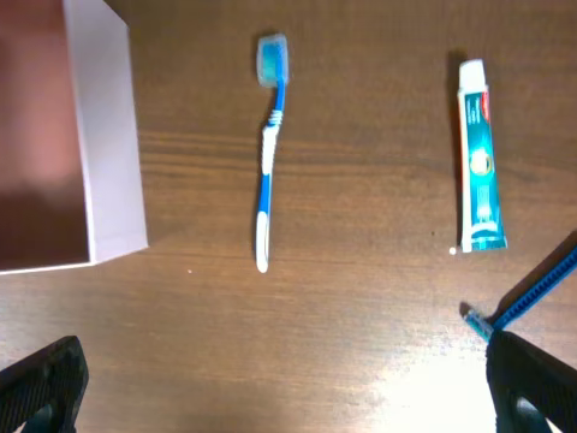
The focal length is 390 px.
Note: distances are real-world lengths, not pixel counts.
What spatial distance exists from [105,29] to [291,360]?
301mm

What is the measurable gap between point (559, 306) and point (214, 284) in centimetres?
28.7

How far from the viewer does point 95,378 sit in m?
0.340

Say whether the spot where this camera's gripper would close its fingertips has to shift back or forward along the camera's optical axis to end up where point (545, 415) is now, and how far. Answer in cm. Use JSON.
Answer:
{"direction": "back", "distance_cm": 1.8}

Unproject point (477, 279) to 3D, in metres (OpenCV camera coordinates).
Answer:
(0.157, 0.052, 0.329)

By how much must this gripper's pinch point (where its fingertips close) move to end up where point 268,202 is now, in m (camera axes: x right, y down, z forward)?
(-0.012, -0.046, 0.226)

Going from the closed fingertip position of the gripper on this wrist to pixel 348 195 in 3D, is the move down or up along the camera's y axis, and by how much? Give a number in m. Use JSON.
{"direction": "up", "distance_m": 0.052}

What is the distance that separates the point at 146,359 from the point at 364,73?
12.11 inches

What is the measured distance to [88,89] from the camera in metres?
0.249

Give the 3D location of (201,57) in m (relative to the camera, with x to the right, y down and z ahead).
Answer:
(-0.074, -0.134, 0.325)

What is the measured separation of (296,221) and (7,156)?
0.261 meters

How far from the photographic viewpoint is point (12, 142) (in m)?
0.331

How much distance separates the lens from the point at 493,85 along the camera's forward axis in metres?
0.321

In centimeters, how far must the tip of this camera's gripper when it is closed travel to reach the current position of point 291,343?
25.1

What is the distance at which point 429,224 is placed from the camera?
327 millimetres

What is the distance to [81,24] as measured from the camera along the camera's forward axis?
24.8 cm

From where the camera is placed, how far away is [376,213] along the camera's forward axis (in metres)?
0.328

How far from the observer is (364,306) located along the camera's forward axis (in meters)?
0.332

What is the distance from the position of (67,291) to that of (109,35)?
0.218 meters

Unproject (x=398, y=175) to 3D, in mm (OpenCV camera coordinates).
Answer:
(90, -34, 326)

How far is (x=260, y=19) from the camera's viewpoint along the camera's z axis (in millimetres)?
323

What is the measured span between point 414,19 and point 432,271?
207mm
